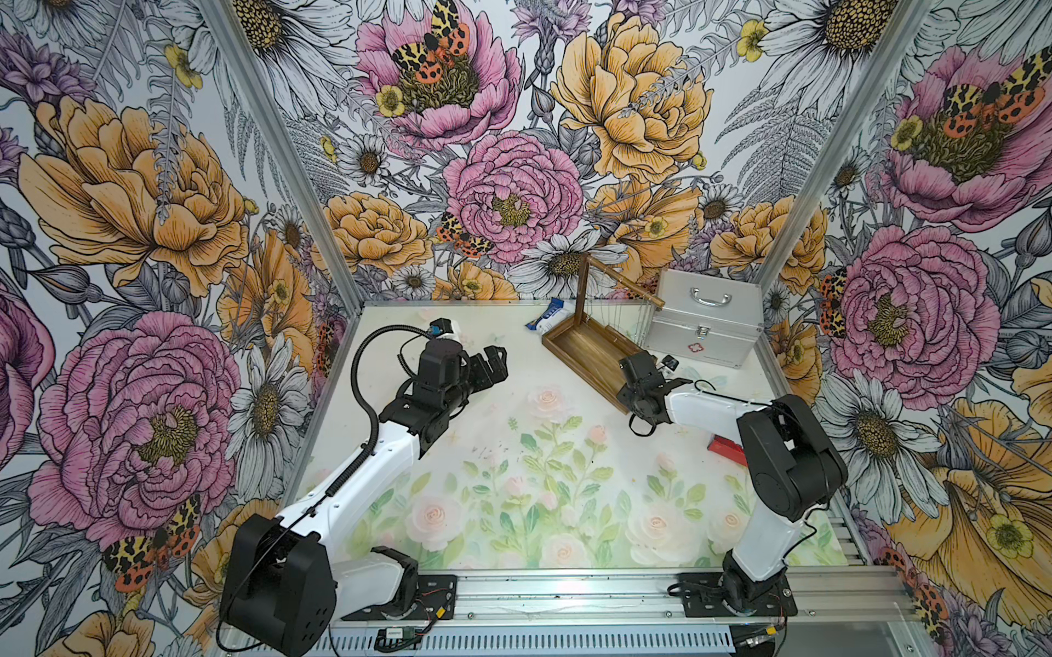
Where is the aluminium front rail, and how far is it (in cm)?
(506, 597), 76.9 cm
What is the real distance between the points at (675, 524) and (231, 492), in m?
0.85
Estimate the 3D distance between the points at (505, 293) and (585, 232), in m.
0.31
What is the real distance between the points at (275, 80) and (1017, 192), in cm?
124.9
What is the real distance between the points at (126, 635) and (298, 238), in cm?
77.1
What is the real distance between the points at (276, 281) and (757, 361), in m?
1.19
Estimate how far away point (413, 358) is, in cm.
111.3
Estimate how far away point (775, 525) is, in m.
0.56
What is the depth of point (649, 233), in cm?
109.7
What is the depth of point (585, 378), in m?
1.05
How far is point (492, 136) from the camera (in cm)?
90.8
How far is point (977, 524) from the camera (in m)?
0.64
